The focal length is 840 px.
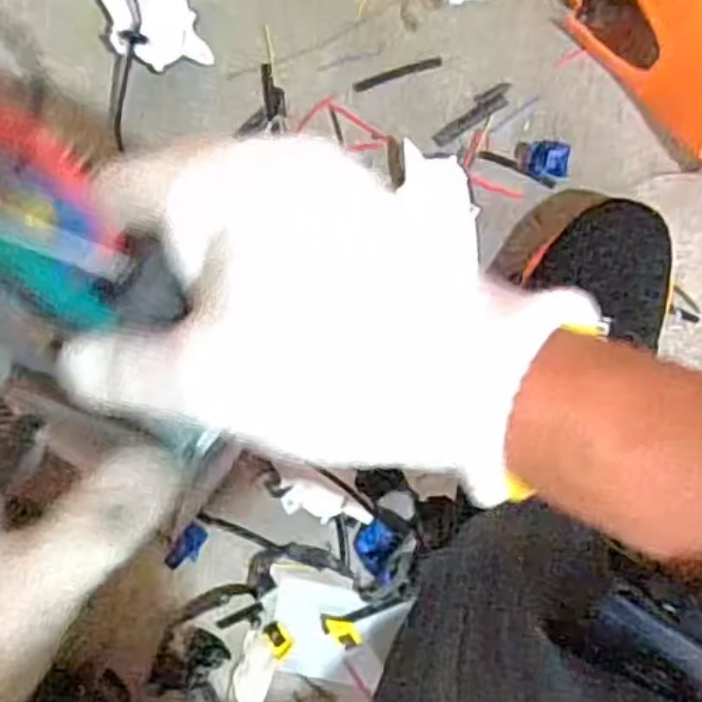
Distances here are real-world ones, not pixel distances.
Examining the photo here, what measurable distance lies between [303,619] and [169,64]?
1.390 feet

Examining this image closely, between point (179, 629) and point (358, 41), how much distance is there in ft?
1.518

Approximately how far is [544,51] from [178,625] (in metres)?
0.506

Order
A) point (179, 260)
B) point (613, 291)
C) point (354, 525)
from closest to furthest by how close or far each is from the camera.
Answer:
point (179, 260), point (613, 291), point (354, 525)

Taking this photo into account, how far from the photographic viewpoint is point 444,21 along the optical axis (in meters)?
0.590

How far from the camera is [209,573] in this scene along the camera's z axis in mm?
645

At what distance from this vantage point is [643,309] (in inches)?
22.01

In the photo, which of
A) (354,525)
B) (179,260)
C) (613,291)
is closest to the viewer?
(179,260)

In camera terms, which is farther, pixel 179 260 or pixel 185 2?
pixel 185 2

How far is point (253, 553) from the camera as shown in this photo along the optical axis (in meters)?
0.643

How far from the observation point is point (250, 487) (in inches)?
25.24

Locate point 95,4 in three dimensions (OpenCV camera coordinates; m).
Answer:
(-0.180, -0.243, 0.591)

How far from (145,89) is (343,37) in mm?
146

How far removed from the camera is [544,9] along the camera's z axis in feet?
1.904

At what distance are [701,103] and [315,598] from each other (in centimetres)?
44.0

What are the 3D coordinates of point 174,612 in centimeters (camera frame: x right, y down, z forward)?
(-13.9, 20.5, 65.4)

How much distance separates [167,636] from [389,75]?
46.1 cm

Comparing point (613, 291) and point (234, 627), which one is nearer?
point (613, 291)

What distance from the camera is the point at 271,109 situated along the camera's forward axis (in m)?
0.609

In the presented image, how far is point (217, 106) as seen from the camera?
23.91 inches

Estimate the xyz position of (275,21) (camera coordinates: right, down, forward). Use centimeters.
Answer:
(-5.4, -23.4, 60.0)

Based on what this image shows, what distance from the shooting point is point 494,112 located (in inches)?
23.44

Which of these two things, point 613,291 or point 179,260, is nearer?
point 179,260
